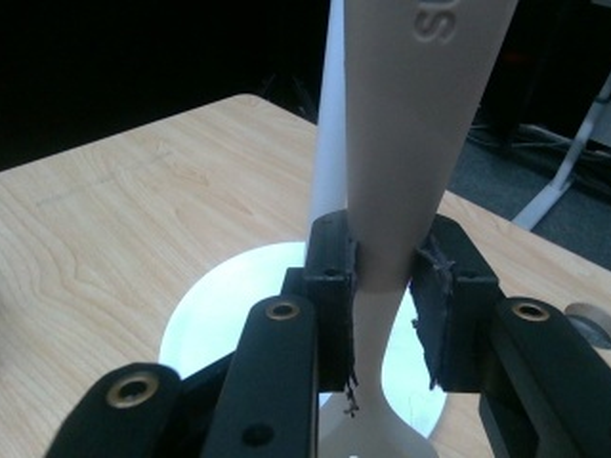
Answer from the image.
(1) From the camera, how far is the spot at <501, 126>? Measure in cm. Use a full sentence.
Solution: By my estimate, the spot at <501, 126> is 180 cm from the camera.
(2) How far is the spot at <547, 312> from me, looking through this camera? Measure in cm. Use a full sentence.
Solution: By my estimate, the spot at <547, 312> is 7 cm from the camera.
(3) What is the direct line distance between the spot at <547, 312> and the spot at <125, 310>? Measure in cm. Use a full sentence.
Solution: Measured in 3D, the distance from the spot at <547, 312> to the spot at <125, 310> is 33 cm.
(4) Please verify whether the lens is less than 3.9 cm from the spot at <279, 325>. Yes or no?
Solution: no
